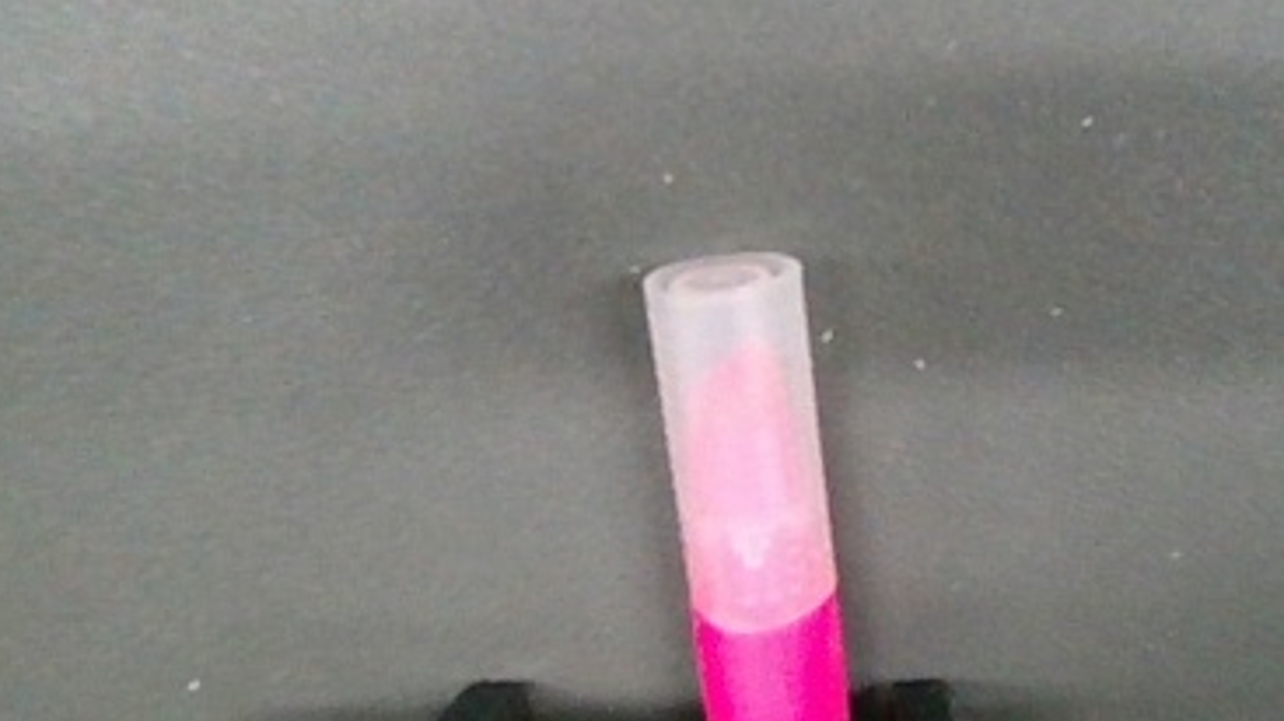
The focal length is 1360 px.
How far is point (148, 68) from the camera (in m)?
0.134
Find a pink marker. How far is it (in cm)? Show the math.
Location: (729, 327)
Edge pixels: (704, 695), (843, 678)
Apparent size = √((843 - 704)² + (695 - 678)²) = 140 px
Physical size ≈ 1.5 cm
Depth = focal length · physical size / apparent size = 1360 · 1.5 / 140 = 14.6 cm
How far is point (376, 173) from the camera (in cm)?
13.7
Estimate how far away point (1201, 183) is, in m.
0.138
